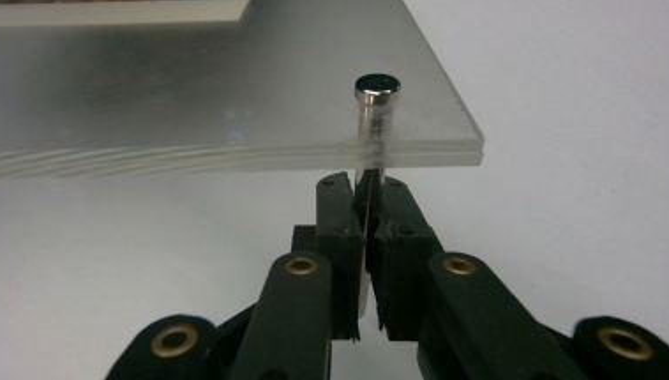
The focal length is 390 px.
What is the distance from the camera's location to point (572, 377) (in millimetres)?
48

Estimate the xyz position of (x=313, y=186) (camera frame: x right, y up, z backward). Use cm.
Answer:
(-0.9, 0.1, -15.4)

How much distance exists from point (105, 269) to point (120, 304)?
16mm

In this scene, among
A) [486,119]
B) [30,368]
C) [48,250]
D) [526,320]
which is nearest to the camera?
[526,320]

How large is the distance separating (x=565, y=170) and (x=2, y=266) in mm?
219

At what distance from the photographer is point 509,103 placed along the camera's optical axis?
184 millimetres

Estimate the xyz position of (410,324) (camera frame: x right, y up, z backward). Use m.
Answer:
(0.015, -0.027, -0.078)

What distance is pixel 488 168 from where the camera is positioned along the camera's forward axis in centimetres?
16.1

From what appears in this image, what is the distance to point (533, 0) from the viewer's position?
0.775ft

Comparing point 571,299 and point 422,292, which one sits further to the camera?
point 571,299

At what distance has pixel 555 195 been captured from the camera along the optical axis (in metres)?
0.153

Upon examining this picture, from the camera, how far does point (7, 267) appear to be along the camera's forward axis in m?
0.134

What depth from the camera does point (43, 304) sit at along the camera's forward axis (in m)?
0.126

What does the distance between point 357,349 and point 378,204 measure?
2.27 inches

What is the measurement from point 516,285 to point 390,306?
7.5cm

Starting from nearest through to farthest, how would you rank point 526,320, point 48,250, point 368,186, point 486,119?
1. point 526,320
2. point 368,186
3. point 48,250
4. point 486,119

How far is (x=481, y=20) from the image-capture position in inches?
8.84

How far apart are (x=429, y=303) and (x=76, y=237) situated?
13.4 centimetres

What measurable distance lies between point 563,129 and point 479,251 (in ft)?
0.260

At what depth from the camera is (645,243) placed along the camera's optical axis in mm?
141

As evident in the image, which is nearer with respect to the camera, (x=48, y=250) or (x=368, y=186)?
(x=368, y=186)

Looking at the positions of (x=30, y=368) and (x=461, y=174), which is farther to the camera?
(x=461, y=174)

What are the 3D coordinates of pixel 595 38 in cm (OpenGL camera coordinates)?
(14.5, 8.5, -21.3)
